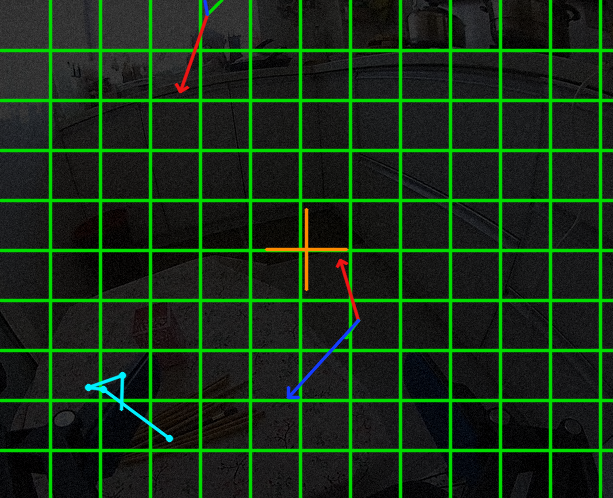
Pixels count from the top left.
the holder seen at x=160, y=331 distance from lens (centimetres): 45
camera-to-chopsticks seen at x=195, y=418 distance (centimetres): 39
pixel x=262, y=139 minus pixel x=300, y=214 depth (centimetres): -28
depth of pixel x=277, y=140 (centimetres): 137
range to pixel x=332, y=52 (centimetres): 156
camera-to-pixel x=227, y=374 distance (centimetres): 47
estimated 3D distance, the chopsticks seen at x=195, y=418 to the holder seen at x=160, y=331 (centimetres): 15
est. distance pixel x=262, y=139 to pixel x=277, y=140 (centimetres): 7
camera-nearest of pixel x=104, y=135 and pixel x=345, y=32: pixel x=104, y=135
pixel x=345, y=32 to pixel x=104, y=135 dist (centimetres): 137
